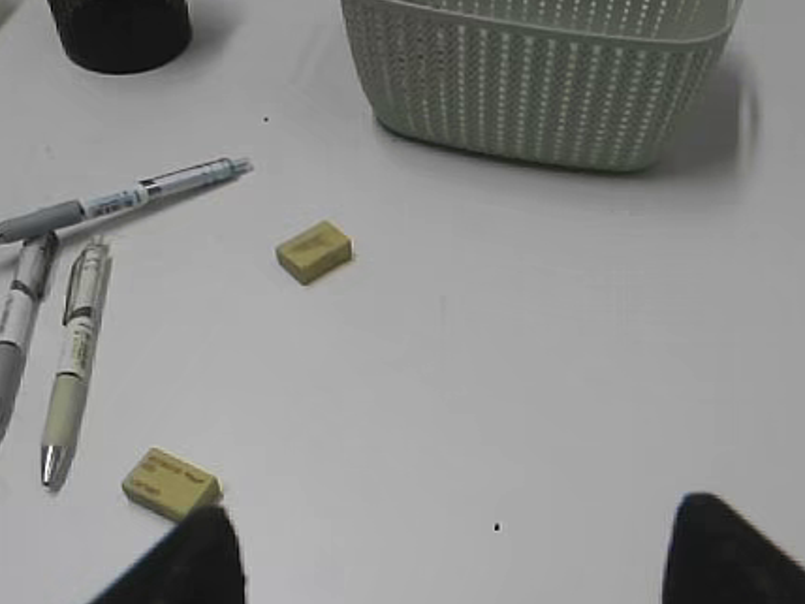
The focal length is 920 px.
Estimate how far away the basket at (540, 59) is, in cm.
47.7
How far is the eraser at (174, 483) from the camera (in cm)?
35.9
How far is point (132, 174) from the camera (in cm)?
49.9
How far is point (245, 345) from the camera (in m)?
0.428
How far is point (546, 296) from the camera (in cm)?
45.5
